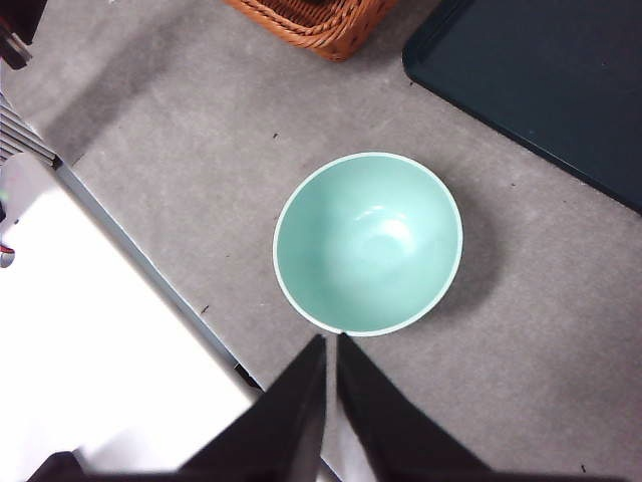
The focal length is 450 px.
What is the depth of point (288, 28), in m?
0.34
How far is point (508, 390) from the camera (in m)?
0.28
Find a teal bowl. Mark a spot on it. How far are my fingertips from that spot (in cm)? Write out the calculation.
Where the fingertips would meet: at (332, 348), depth ≈ 12.3 cm
Teal bowl: at (368, 238), depth ≈ 33.6 cm
Ahead = object depth - fingertip depth = 33.6 - 12.3 = 21.3 cm
Right of the fingertips ≈ 2.8 cm
Down from the fingertips ≈ -3.0 cm
Straight-line distance = √(ahead² + right² + down²) = √(21.3² + 2.8² + (-3.0)²) = 21.7 cm
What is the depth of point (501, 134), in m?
0.33
